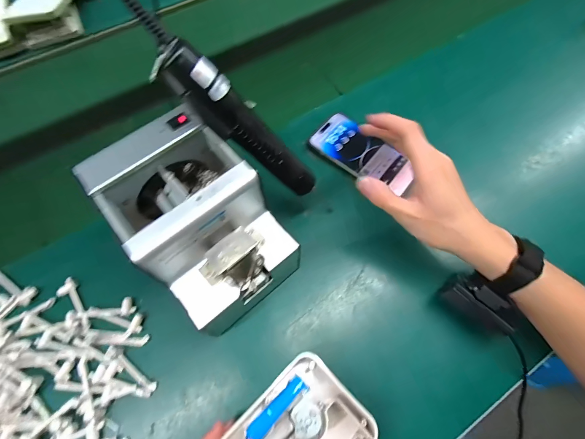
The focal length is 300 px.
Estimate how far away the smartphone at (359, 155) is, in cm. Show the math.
Opposite edges: (319, 128), (408, 188)
Actual span across the view ≈ 15.7 cm
Span in pixels = √((408 − 319)² + (188 − 128)²) = 107 px
Depth = focal length × actual span / span in pixels = 300 × 15.7 / 107 = 44.0 cm
